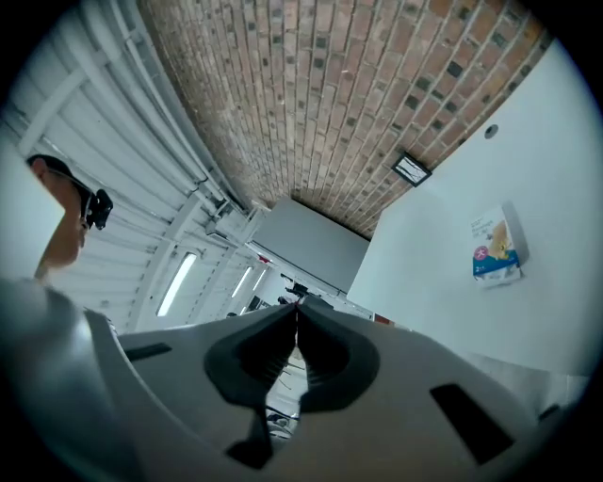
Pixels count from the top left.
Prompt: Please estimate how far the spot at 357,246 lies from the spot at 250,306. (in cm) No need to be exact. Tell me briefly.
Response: 383 centimeters or so.

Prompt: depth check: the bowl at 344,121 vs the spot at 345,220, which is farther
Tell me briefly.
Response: There isn't a bowl in this view.

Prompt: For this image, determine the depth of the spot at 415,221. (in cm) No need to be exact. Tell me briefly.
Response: Its depth is about 46 centimeters.

